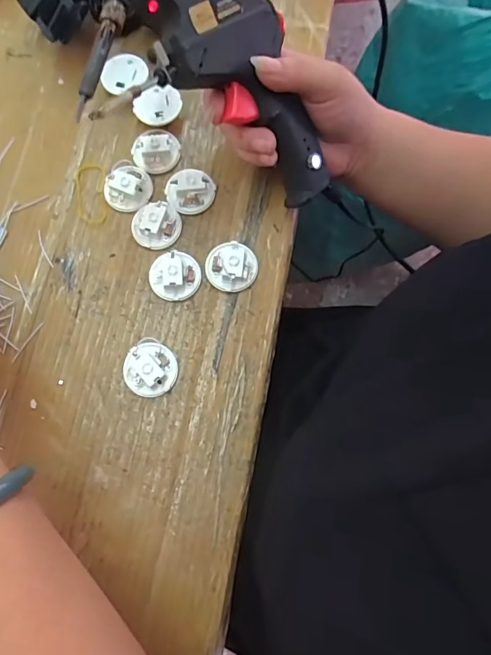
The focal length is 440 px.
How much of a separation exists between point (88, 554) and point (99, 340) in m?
0.147

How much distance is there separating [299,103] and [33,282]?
23.0 cm

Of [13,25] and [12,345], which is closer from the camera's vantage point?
[12,345]

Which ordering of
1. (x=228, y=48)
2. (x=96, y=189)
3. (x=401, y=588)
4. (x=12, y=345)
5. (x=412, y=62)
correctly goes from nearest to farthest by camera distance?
(x=401, y=588) < (x=228, y=48) < (x=12, y=345) < (x=96, y=189) < (x=412, y=62)

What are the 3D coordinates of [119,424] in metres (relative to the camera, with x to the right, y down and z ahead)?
(-0.092, 0.069, 0.305)

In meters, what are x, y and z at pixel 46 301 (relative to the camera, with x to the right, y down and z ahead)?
(-0.155, -0.020, 0.319)

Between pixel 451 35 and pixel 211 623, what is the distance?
704 millimetres

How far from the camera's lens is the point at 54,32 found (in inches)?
12.49

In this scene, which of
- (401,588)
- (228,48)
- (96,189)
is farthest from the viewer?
(96,189)

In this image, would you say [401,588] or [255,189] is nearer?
[401,588]

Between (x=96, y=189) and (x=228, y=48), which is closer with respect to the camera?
(x=228, y=48)

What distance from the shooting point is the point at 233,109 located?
0.913 feet

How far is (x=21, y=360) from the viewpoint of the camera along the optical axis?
12.11 inches

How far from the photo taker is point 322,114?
30.6 cm

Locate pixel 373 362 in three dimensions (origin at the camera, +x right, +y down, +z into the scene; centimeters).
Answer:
(6.1, 1.7, 23.6)

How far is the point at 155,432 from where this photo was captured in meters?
0.307

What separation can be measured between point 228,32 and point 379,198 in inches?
6.79

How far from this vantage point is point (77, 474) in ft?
0.962

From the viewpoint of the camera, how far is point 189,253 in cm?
33.8

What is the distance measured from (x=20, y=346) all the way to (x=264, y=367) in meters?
0.183

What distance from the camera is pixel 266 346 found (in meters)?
0.329

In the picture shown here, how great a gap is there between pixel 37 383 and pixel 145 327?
90mm

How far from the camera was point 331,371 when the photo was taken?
0.260 metres
